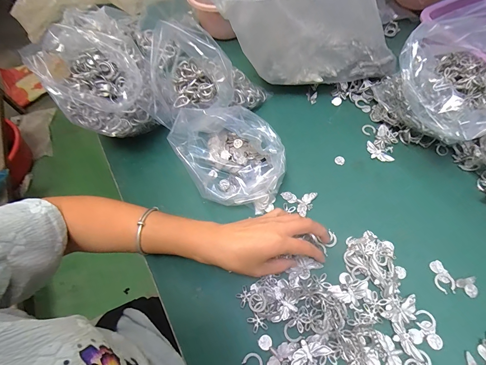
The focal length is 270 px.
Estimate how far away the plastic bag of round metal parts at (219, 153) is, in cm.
39.1
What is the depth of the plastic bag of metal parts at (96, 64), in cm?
40.2
